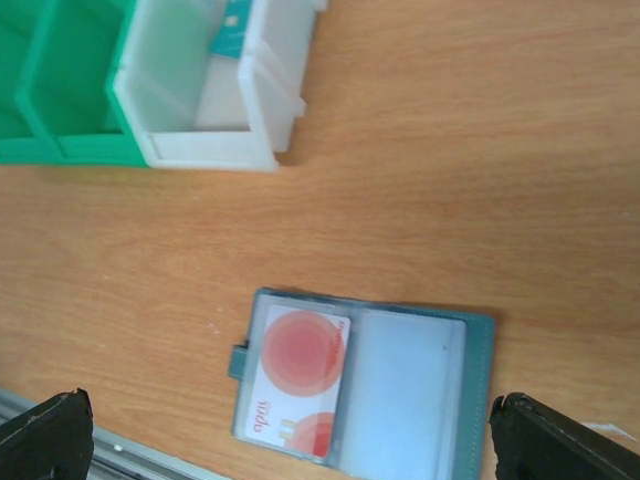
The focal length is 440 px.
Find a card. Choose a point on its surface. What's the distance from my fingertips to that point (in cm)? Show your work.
Where the fingertips would meet: at (290, 416), depth ~ 9.5 cm
Card: at (304, 345), depth ~ 27.3 cm
Forward = object depth - fingertip depth = 27.3 - 9.5 = 17.8 cm
Right of the fingertips ~ 1.0 cm
Down from the fingertips ~ 1.8 cm
Distance = sqrt(forward**2 + right**2 + down**2) = sqrt(17.8**2 + 1.0**2 + 1.8**2) = 17.9 cm
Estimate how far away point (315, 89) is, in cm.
32.7
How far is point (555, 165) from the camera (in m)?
0.242
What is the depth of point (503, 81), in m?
0.264
